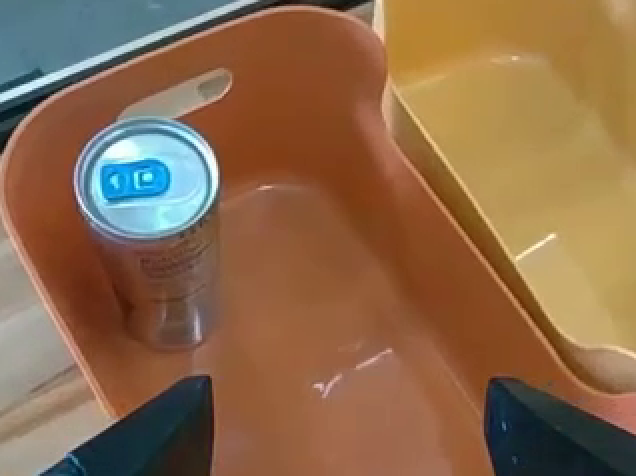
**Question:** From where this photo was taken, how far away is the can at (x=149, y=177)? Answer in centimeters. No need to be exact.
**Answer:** Roughly 24cm

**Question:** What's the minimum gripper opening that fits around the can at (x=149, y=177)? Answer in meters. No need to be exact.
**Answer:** Roughly 0.05m

